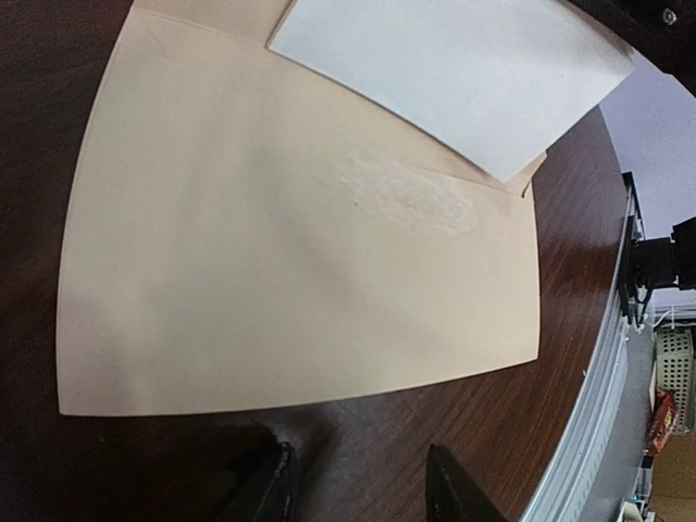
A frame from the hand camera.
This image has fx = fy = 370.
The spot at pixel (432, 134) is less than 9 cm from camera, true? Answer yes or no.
No.
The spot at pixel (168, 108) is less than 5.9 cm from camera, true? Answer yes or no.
No.
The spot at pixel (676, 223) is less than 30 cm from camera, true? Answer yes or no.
No.
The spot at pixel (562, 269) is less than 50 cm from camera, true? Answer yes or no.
Yes.
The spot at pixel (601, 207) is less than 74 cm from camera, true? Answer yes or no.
Yes.
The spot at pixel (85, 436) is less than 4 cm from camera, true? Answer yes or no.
No.
